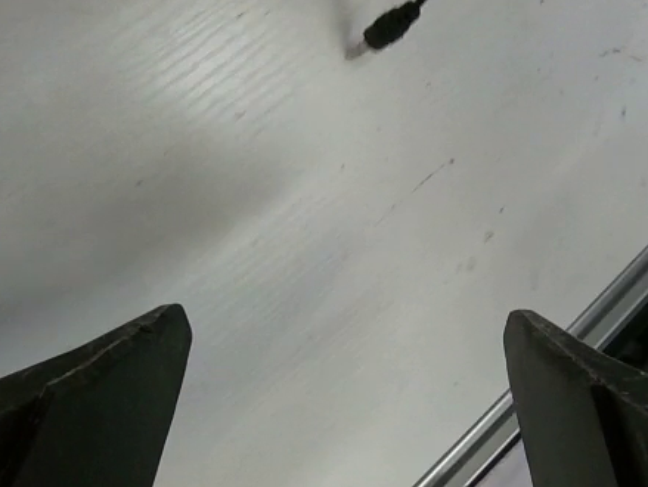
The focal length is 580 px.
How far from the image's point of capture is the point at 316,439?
0.26 meters

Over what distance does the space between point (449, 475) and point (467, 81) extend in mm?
218

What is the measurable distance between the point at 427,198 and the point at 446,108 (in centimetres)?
3.7

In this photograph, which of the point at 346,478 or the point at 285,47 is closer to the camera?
the point at 285,47

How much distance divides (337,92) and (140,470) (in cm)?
13.4

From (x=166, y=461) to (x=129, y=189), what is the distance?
0.11m

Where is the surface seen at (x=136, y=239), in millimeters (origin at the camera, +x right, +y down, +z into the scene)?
(-58, -1, 185)

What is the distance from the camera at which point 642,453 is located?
72 millimetres

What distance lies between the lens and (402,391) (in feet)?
0.90

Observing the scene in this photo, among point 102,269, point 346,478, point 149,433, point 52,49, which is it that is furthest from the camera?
point 346,478

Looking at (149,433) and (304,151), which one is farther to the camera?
(304,151)

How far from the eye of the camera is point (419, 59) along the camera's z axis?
21.4 cm

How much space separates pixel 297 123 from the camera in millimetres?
199

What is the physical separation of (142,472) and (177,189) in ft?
0.30

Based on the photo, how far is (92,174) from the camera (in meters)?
0.17

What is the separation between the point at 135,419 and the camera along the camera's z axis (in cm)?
12.1

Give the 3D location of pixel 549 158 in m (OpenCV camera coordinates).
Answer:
(0.108, -0.041, 0.270)

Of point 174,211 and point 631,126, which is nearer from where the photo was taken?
point 174,211

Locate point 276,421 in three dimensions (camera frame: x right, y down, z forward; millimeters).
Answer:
(-19, 74, 241)

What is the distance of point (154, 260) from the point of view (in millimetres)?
190

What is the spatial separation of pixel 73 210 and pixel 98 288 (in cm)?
2.6

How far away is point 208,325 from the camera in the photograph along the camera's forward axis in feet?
0.68

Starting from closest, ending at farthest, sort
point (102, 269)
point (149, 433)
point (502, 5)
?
point (149, 433)
point (102, 269)
point (502, 5)
